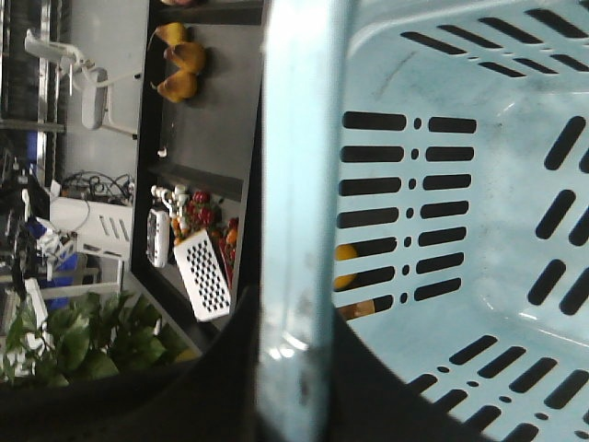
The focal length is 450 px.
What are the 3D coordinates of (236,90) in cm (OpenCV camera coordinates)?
(-11.4, -26.7, 108.7)

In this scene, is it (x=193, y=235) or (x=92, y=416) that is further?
(x=193, y=235)

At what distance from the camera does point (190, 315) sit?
1242 mm

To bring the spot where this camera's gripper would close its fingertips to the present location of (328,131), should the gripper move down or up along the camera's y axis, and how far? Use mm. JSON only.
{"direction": "up", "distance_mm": 42}

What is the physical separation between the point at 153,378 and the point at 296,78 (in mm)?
858

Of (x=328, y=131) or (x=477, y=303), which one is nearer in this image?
(x=328, y=131)

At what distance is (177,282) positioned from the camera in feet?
4.493

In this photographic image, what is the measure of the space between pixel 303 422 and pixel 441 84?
214mm

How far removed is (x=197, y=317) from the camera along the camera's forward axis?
1210 mm

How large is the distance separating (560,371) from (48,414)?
2.425ft

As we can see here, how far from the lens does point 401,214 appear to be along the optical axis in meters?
0.266

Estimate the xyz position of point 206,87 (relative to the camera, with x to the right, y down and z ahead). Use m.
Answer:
(-0.208, -0.309, 1.216)

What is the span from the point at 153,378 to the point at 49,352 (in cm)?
156.9

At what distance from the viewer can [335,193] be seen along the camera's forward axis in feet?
0.248

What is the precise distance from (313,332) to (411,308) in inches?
8.21

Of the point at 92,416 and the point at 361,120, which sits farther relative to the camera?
the point at 92,416

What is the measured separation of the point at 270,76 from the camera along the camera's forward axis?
3.07 inches

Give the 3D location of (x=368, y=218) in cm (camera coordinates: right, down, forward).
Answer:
(4.6, 0.9, 25.3)

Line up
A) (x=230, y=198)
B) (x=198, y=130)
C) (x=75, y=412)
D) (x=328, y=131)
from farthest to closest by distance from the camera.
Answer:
1. (x=198, y=130)
2. (x=230, y=198)
3. (x=75, y=412)
4. (x=328, y=131)

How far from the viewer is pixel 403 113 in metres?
0.254

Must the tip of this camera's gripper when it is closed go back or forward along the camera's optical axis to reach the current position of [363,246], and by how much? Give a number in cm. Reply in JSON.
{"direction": "forward", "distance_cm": 13.4}

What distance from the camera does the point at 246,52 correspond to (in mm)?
1052

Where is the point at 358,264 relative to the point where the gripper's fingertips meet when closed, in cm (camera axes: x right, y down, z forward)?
(4.0, 0.4, 13.2)

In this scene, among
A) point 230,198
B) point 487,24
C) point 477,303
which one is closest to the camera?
point 487,24

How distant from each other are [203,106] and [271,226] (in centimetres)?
119.5

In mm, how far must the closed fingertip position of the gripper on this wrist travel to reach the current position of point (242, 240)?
813

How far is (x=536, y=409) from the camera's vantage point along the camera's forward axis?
22.4 centimetres
